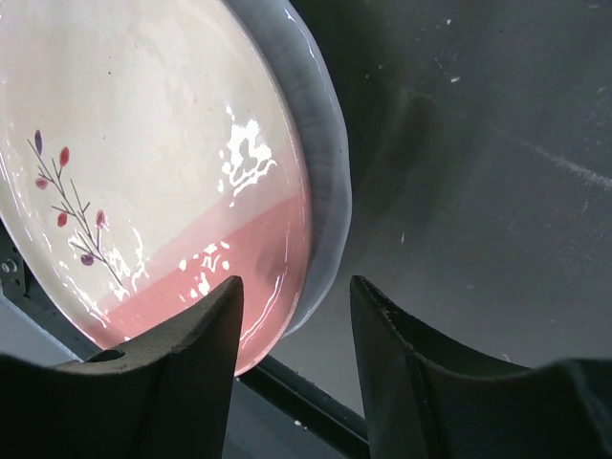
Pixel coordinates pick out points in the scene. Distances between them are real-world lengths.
Question: need distance point <84, 90> to point <126, 137>
Answer: 32 millimeters.

Question: Along the viewing direction, how far away is point <115, 392>?
Answer: 47 millimeters.

Question: Distance of point <84, 90> from the lens?
Answer: 184 millimeters.

Question: I'd like the distance from the camera to point <126, 137>.
Answer: 183 millimeters.

Question: What's the 3D distance point <118, 302> to point <115, 392>?
Answer: 187 millimeters.

Question: What's the distance to point <118, 302> from the camera position?
Answer: 213 millimeters.

Question: How far is point <600, 202> to point <542, 163>?
Answer: 25 millimeters.

